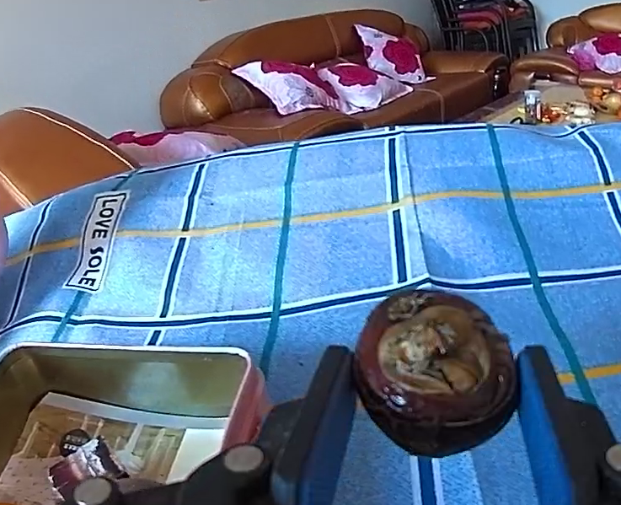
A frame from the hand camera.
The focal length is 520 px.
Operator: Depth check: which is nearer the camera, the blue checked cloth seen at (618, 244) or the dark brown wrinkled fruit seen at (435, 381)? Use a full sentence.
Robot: Of the two, the blue checked cloth seen at (618, 244) and the dark brown wrinkled fruit seen at (435, 381), the one nearest the camera is the dark brown wrinkled fruit.
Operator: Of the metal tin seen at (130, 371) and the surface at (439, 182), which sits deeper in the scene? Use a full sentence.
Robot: Out of the metal tin seen at (130, 371) and the surface at (439, 182), the one further from the camera is the surface at (439, 182).
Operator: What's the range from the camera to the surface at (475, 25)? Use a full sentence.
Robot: As far as I can tell, the surface at (475, 25) is 347.2 centimeters from the camera.
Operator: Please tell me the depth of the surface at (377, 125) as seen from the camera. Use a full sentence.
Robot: The depth of the surface at (377, 125) is 225.0 centimeters.
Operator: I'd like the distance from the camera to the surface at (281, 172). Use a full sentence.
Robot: As far as I can tell, the surface at (281, 172) is 39.4 centimeters from the camera.
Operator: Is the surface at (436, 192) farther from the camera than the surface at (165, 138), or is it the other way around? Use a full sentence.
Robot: In this photo, of the surface at (436, 192) and the surface at (165, 138), the more distant one is the surface at (165, 138).
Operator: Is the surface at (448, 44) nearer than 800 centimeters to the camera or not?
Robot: yes
